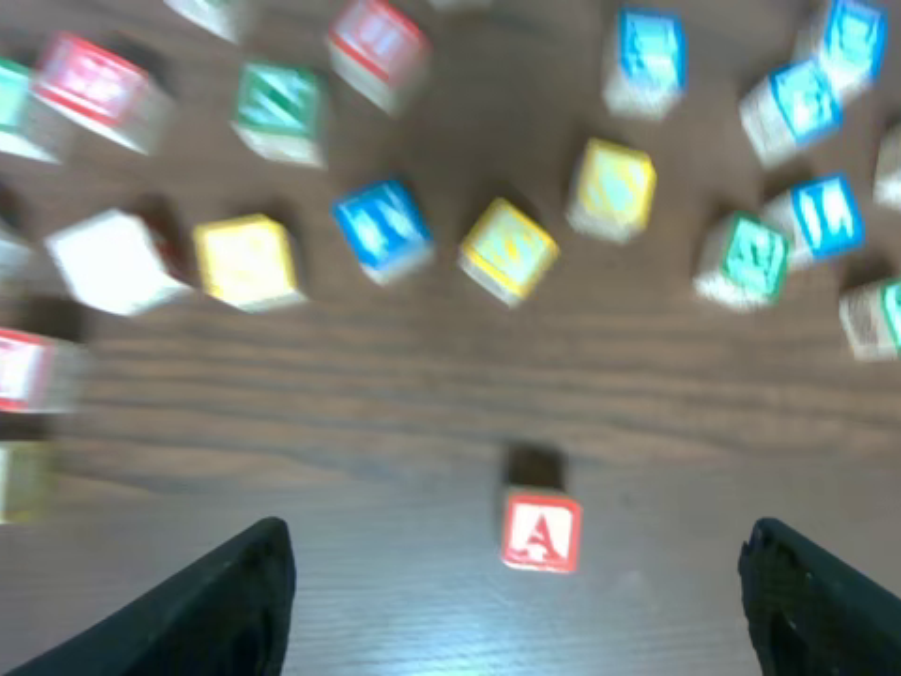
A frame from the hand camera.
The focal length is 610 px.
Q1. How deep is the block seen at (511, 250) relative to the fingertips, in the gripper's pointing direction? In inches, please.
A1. Approximately 7.1 inches

